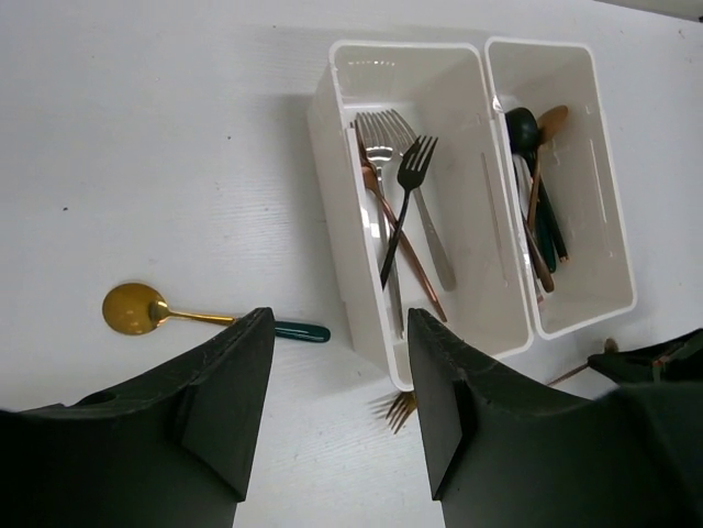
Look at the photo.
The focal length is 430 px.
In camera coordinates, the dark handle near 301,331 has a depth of 382 millimeters.
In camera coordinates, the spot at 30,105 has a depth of 318 millimeters.
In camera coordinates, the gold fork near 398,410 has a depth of 422 millimeters.
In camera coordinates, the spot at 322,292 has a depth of 398 millimeters.
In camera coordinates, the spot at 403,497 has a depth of 421 millimeters.
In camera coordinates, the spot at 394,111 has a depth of 431 millimeters.
